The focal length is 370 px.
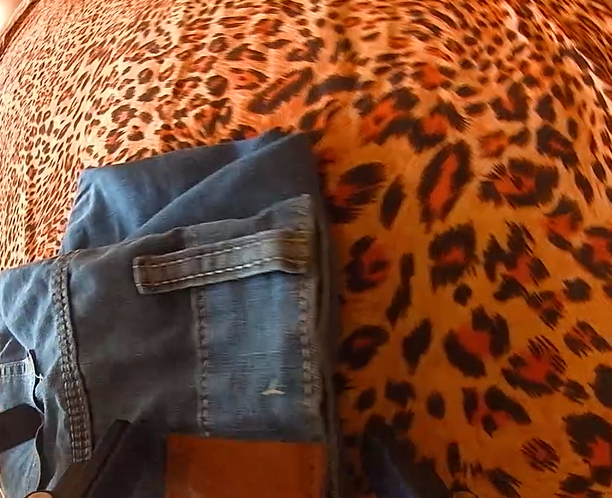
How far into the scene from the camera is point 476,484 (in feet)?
0.297

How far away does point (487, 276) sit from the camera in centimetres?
10.8

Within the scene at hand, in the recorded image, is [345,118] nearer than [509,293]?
No

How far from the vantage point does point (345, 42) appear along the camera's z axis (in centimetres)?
15.4

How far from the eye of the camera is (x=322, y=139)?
0.145 metres

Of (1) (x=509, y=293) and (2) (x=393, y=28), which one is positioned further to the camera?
(2) (x=393, y=28)

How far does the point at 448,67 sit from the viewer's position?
13.2 cm

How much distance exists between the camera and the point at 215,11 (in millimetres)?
206

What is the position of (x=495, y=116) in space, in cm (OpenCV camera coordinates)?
(7.1, -5.2, 11.9)

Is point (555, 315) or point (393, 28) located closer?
point (555, 315)

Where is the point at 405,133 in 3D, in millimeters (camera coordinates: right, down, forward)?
(38, -44, 131)

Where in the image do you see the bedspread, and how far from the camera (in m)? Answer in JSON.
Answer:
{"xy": [507, 214], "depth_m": 0.110}

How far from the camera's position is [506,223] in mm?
110

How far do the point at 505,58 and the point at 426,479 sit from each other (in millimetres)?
155

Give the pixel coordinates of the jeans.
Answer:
(189, 347)

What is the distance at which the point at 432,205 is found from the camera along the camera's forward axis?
0.121 metres

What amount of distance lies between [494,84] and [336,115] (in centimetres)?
6.7

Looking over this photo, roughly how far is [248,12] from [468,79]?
13.5cm

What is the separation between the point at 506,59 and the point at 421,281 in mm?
103
